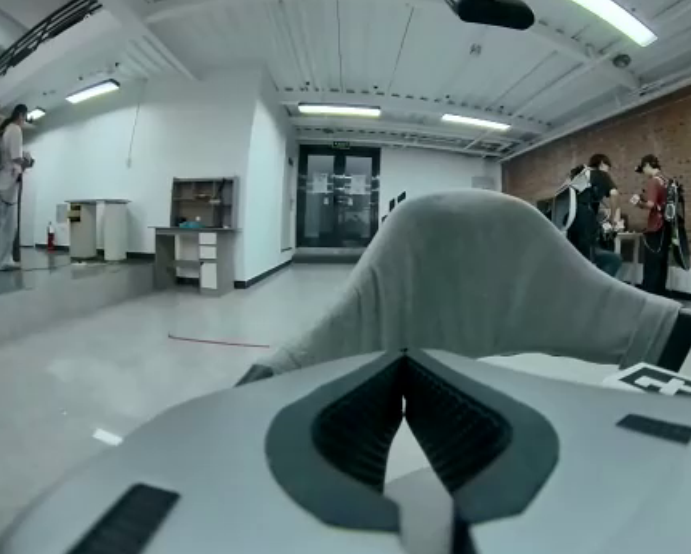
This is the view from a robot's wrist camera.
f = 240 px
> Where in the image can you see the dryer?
No dryer in view, so I can't say.
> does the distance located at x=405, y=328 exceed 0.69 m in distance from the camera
I don't see the distance anywhere in the frame.
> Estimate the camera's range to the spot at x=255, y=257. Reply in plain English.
It's roughly 3.27 m from the lens.
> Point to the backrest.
x=476, y=285
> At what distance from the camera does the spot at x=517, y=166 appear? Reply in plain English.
Estimated at 4.04 m.
